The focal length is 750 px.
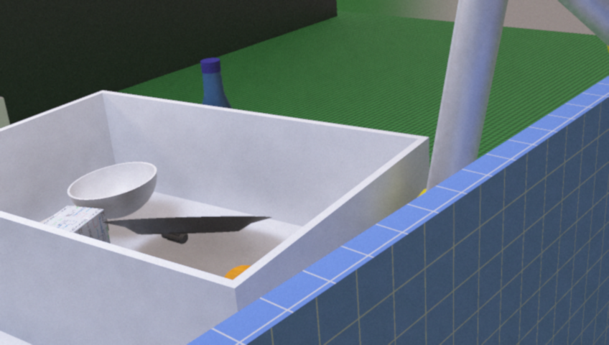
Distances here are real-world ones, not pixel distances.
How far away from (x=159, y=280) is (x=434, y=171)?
31.9 centimetres

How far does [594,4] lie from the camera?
2.432 ft

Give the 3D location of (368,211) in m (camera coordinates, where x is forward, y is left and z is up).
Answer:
(0.842, -0.071, -0.044)

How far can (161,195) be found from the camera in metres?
1.263

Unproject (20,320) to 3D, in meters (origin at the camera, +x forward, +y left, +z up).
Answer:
(0.886, 0.336, -0.174)

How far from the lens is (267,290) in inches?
27.37

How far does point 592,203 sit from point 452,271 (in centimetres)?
20.3

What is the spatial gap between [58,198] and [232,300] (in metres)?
0.654

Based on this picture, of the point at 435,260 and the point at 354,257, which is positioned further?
the point at 435,260

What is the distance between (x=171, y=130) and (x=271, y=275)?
1.827ft

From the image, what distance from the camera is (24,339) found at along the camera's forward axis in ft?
2.947

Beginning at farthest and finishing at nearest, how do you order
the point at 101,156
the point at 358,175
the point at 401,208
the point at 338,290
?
the point at 101,156 > the point at 358,175 > the point at 401,208 > the point at 338,290

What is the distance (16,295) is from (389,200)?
1.472 feet

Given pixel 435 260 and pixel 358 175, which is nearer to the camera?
pixel 435 260

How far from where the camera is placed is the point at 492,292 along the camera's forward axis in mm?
467

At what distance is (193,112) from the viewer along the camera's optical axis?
1.156m

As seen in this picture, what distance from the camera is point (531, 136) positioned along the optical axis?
486 millimetres

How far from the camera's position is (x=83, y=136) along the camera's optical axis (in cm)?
123.9

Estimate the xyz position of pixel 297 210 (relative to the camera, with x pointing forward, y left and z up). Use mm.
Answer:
(1110, 10, -56)

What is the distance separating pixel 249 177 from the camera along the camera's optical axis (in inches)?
44.89

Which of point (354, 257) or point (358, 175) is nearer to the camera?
point (354, 257)

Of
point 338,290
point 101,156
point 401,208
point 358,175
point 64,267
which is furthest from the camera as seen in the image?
point 101,156

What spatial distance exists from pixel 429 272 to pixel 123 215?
778 millimetres
